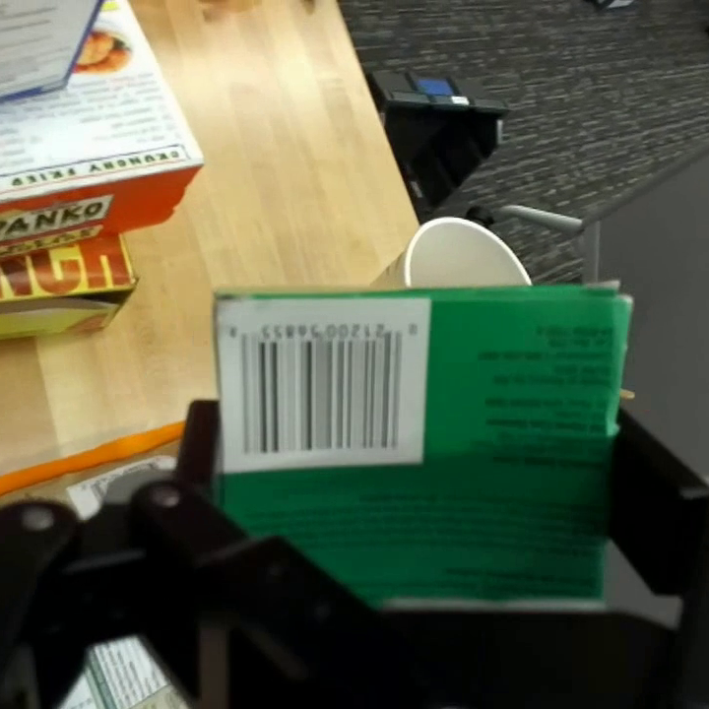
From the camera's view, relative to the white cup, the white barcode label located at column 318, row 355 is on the left.
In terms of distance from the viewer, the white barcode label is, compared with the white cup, closer.
